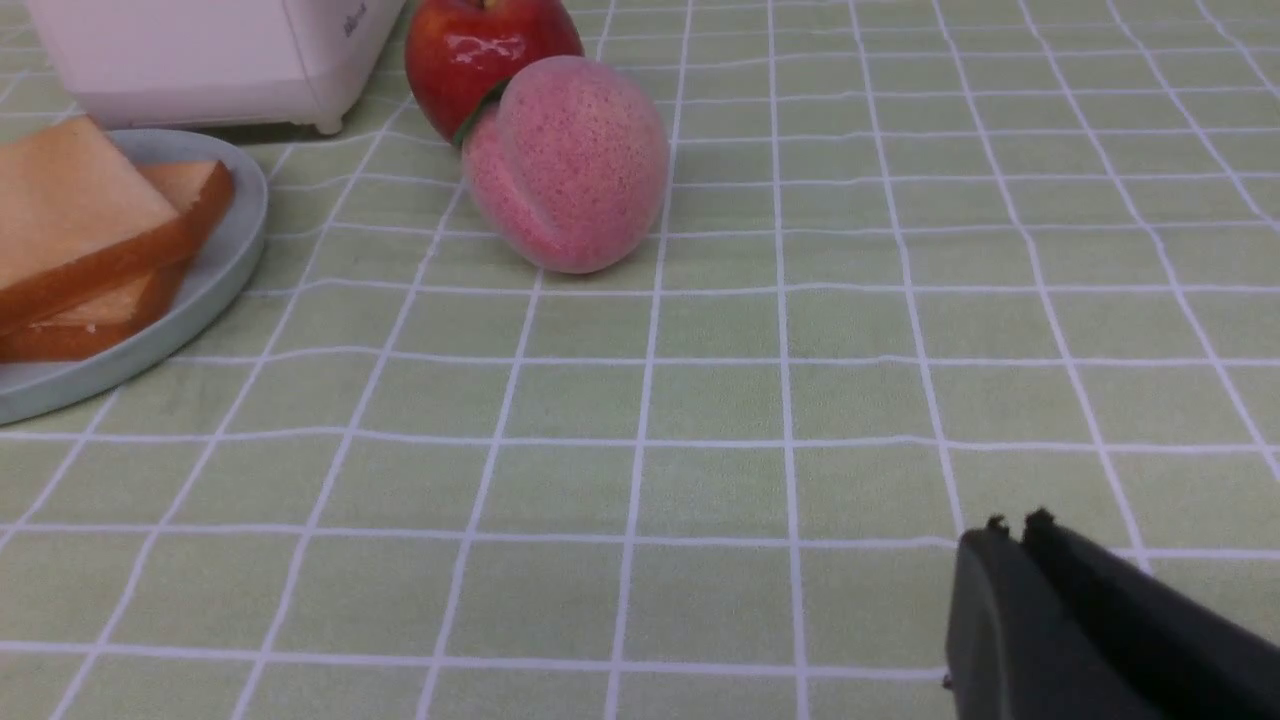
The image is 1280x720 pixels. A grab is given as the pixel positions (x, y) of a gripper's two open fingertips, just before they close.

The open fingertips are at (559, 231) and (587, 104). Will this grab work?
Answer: Yes

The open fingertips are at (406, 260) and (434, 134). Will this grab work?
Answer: No

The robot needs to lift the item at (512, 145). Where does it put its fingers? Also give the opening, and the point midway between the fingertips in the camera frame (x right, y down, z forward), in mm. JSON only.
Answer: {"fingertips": [[442, 156], [679, 141]], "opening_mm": 90, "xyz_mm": [-37, -86, 343]}

